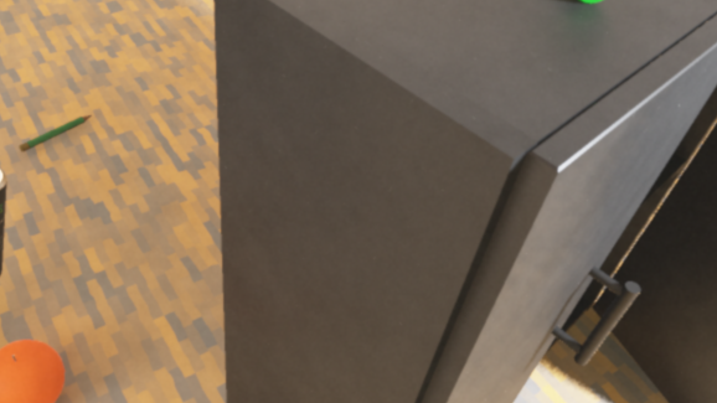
Hey, which is nearer the camera, the point at (641,387) or the pencil at (52,133)?
The point at (641,387).

Which of the point at (6,377) or the point at (489,243) is the shorter distance from the camera?
The point at (489,243).

depth of the point at (628,234)
30.1 inches.

Check: the point at (503,381) nearer than 10 inches to camera?
No.

Distance of the point at (681,351) from the lens?
29.5 inches.

